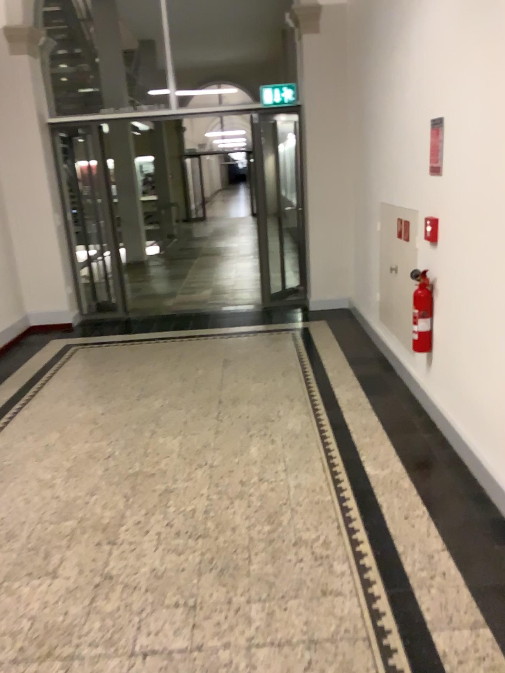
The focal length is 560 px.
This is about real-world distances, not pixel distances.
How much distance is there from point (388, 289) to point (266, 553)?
2.52 m

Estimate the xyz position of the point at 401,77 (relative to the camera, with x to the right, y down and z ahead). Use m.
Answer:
(0.95, -1.65, 3.53)

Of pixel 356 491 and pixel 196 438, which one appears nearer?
pixel 356 491

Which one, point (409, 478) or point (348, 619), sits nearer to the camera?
point (348, 619)

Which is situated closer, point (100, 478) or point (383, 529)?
point (383, 529)

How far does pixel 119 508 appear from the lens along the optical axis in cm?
274

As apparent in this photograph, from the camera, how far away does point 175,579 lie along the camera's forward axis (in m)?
2.23

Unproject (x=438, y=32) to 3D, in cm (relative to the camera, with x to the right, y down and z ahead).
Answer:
(95, -155, 283)

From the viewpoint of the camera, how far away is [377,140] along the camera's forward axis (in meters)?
4.27

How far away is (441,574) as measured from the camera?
84.9 inches

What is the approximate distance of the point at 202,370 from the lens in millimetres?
4578

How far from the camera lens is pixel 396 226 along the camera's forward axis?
3.89 m

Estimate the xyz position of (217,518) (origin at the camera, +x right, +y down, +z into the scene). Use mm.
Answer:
(-160, 844, 2609)

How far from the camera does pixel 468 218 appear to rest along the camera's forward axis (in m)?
2.69

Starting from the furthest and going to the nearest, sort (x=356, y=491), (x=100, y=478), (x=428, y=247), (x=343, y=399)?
(x=343, y=399), (x=428, y=247), (x=100, y=478), (x=356, y=491)

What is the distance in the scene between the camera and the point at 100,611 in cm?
209

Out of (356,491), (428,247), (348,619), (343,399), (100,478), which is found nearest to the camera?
(348,619)

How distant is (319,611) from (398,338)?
230 cm

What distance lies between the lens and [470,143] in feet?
8.45

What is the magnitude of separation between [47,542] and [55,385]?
2.08 metres

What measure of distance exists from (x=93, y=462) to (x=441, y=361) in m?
2.03

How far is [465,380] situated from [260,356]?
2.21m

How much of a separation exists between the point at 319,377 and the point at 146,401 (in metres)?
1.30
